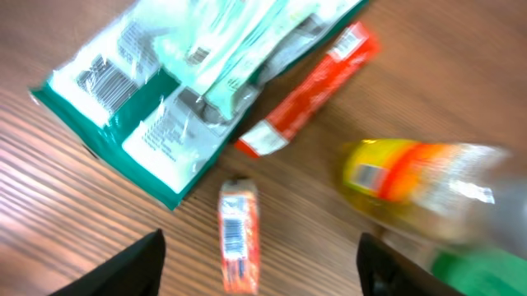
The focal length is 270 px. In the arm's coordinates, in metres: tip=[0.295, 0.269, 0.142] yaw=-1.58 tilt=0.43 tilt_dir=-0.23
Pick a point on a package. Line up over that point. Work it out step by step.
Package: pixel (354, 49)
Going straight down, the gripper lands at: (248, 196)
Error right in the image ≈ 0.094 m
Error up in the image ≈ 0.120 m
Image right, in the arm's axes = (cos(yaw), sin(yaw)) = (cos(-1.58), sin(-1.58)) = (-0.009, -1.000)
Image up, in the arm's axes = (-sin(yaw), cos(yaw)) = (1.000, -0.009)
Move = error right · image right + error up · image up = 0.094 · (-0.009, -1.000) + 0.120 · (1.000, -0.009) = (0.119, -0.095) m
New position = tip + move = (0.295, 0.269) + (0.119, -0.095) = (0.414, 0.174) m
Distance to move = √(0.119² + (-0.095)²) = 0.152 m
Lined up to begin with (within 0.02 m)? 0.152 ≥ 0.02, so no
